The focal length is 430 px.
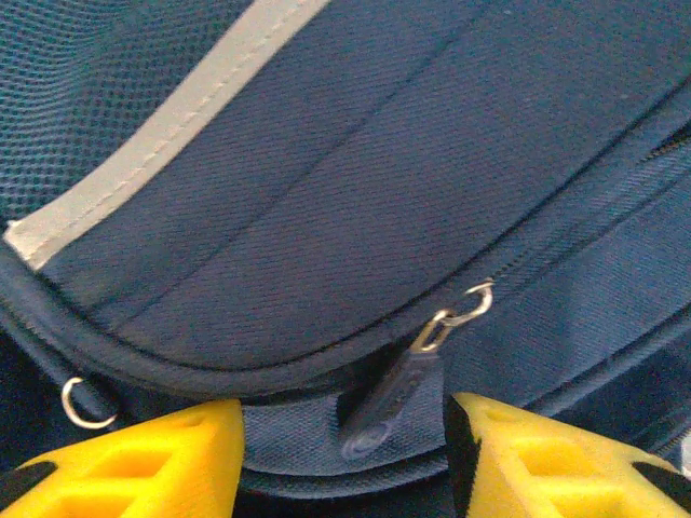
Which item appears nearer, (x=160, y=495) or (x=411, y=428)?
(x=160, y=495)

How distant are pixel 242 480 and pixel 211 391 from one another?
0.034m

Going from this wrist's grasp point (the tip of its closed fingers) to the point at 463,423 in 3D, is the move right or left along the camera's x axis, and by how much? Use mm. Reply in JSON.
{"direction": "right", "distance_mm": 22}

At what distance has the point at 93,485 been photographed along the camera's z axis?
60 millimetres

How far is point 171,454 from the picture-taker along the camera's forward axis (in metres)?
0.069

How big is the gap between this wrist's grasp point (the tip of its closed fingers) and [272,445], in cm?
1.9

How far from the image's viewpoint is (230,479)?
3.34 inches

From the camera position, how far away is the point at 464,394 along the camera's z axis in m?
0.088

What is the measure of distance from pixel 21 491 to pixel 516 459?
71 millimetres

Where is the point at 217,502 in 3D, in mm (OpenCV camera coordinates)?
(-23, 45, 78)

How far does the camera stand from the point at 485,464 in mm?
67

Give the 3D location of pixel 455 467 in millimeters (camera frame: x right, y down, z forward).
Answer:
(24, 43, 87)

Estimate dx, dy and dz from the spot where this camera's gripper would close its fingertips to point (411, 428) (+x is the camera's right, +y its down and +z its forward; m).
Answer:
(0.016, 0.007, 0.010)

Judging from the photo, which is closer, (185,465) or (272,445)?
(185,465)

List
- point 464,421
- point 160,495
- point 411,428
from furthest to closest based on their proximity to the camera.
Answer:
point 411,428
point 464,421
point 160,495

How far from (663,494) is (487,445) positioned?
23 millimetres

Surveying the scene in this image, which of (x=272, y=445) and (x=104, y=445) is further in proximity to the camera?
(x=272, y=445)

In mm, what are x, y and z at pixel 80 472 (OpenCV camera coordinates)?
(-39, 32, 63)

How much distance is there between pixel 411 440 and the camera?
0.104 metres

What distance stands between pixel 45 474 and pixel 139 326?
0.026 meters

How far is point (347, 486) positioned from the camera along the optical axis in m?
0.103

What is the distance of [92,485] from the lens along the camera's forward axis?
60mm

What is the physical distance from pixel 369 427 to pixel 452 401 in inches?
0.85

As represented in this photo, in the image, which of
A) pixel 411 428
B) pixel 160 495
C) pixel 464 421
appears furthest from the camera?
pixel 411 428

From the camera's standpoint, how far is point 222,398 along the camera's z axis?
0.285ft
